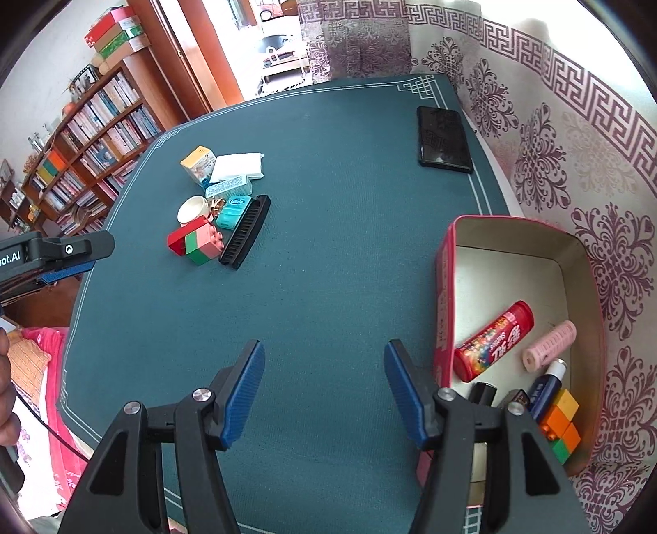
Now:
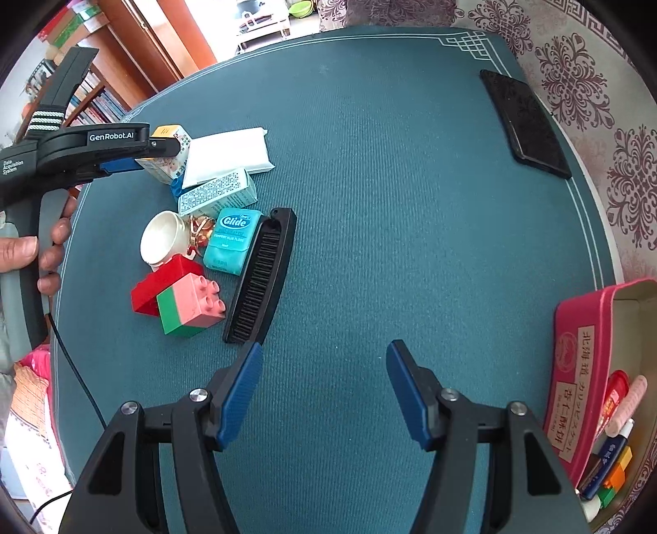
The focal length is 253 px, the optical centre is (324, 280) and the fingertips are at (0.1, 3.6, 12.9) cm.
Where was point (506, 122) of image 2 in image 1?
[421, 140]
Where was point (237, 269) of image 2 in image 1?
[234, 225]
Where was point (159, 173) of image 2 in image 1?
[195, 174]
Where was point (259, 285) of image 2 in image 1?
[242, 234]
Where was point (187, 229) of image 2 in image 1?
[209, 204]
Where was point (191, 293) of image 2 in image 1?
[206, 232]
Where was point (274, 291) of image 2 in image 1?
[250, 236]
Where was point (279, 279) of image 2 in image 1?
[255, 231]
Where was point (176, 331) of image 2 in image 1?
[193, 253]
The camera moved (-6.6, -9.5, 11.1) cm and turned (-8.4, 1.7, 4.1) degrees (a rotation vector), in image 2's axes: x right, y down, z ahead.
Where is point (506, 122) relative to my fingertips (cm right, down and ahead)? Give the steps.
Match in image 1: (421, 140)
Lens distortion: too large to triangulate
Depth by eye: about 16.4 cm
Right of the camera: about 18.1 cm
Down from the camera: about -15.7 cm
From the fingertips = (right, down, depth) - fingertips = (18.1, -15.7, 16.4) - (0.1, 3.6, 12.9) = (18.0, -19.3, 3.5) cm
If I closed now, would that point be between the fingertips? no
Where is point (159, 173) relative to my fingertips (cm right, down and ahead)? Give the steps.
Match in image 1: (195, 174)
Lens distortion: too large to triangulate
Depth by eye: about 19.2 cm
Right of the camera: about -16.1 cm
Down from the camera: about -10.5 cm
From the fingertips = (right, down, depth) - fingertips = (-16.1, -10.5, 19.2) - (0.1, 3.6, 12.9) = (-16.2, -14.1, 6.3) cm
If I closed now, would that point be between the fingertips? no
